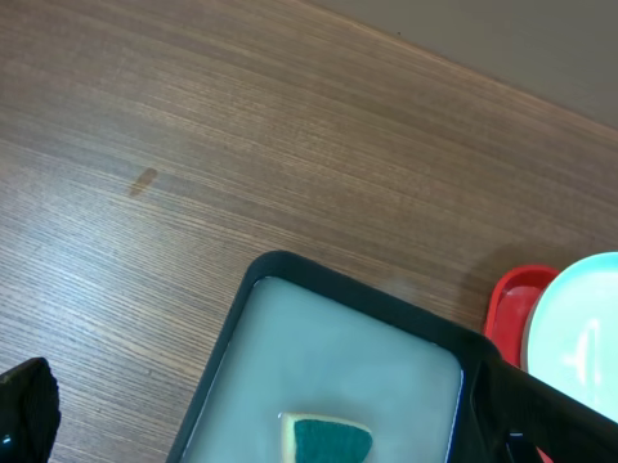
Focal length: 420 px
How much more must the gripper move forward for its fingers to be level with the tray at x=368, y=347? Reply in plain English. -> About 6.6 inches, forward only.
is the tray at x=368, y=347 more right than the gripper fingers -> yes
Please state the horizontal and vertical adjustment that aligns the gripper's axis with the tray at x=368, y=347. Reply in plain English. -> You'd move 3.0 inches to the right and 5.5 inches down.
